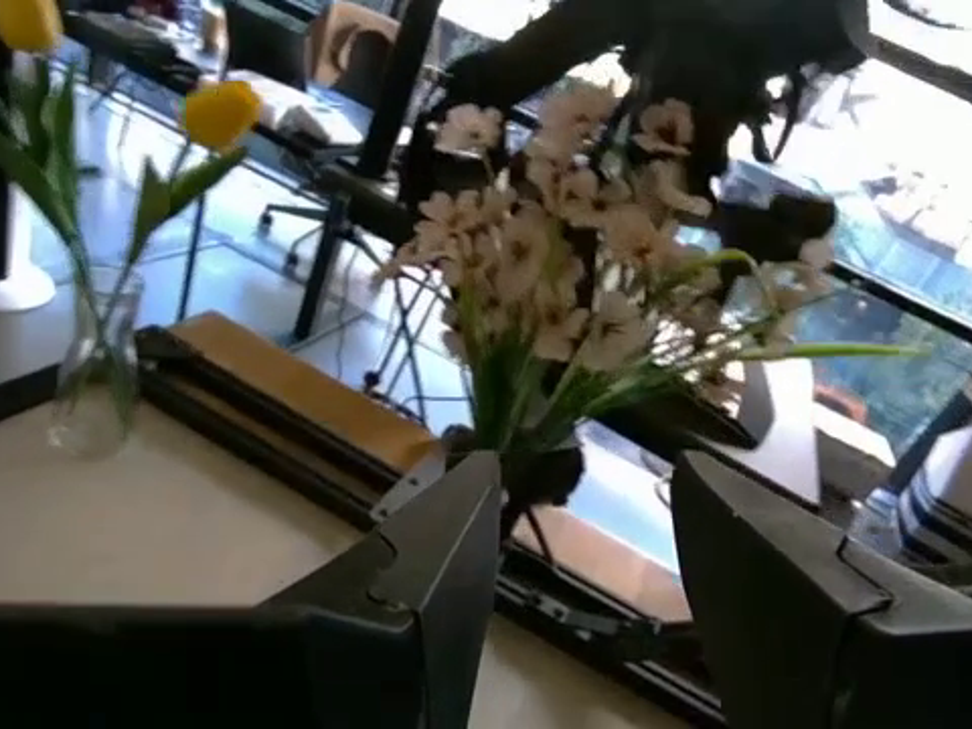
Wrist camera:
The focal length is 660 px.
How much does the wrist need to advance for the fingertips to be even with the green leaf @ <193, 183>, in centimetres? 33
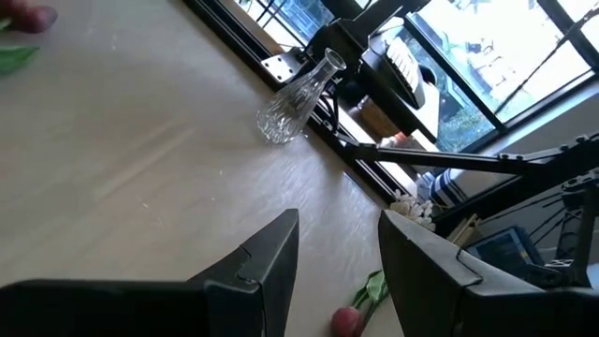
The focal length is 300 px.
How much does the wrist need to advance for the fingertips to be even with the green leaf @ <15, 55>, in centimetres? 18
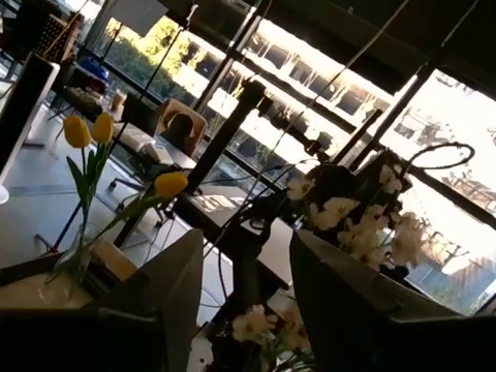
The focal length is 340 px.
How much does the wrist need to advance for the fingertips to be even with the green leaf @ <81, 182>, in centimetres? 37
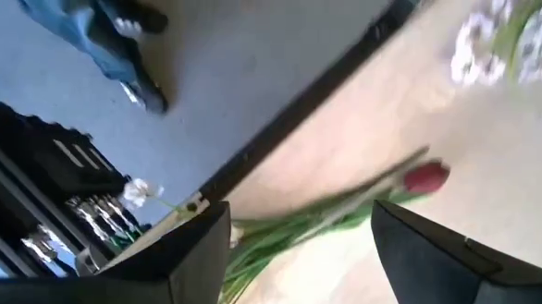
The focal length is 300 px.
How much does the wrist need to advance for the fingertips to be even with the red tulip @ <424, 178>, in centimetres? 19
